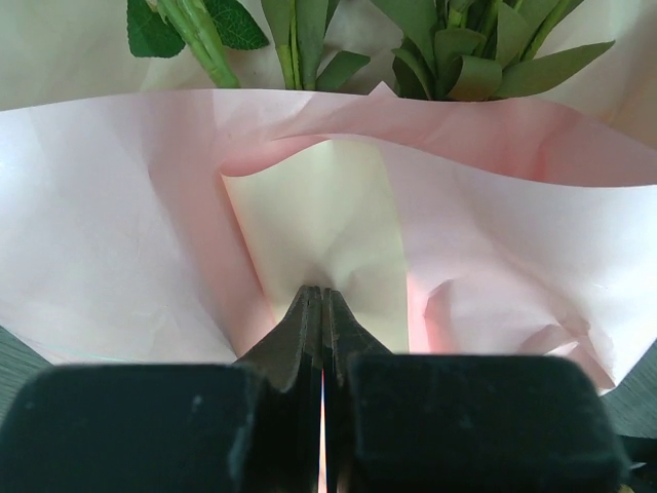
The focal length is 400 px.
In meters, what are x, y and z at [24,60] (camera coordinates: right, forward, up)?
(-0.102, 0.133, 0.063)

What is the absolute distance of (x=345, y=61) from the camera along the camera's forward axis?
4.59 inches

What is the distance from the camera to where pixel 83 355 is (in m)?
0.151

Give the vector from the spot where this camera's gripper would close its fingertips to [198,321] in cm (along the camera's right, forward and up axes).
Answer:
(-4.2, -1.1, -0.7)

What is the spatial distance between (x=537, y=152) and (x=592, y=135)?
14mm

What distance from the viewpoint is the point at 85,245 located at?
12.4cm

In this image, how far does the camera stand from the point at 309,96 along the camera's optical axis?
108 millimetres

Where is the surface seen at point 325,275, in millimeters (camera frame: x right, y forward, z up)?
(-1, 131, -9)

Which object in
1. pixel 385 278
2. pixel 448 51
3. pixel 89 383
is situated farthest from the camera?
pixel 385 278

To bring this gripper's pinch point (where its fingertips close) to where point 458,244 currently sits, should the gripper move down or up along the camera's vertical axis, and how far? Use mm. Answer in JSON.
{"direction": "up", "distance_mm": 19}

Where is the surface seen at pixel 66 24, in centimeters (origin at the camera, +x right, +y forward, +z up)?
(-8.7, 13.1, 7.4)

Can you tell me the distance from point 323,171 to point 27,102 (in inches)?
4.33

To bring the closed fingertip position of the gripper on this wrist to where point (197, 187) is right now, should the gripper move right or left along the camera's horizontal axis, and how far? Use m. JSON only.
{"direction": "left", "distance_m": 0.036}

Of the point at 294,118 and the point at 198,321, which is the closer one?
the point at 294,118

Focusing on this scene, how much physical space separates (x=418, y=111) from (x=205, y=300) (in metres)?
0.089

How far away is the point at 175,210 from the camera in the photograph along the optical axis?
12.1cm

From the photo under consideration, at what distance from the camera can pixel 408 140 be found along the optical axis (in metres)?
0.116

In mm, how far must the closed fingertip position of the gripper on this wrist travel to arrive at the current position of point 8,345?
135

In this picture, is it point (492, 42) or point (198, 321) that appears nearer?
point (492, 42)

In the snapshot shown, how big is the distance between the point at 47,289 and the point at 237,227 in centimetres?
6.6

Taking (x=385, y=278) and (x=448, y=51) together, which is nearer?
(x=448, y=51)

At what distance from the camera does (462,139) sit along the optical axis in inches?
4.64

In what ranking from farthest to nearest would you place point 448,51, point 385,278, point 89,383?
1. point 385,278
2. point 448,51
3. point 89,383

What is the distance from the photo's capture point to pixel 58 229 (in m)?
0.120

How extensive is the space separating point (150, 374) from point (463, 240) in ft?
0.347

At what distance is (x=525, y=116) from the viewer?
0.116 meters

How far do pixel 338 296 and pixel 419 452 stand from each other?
104 millimetres
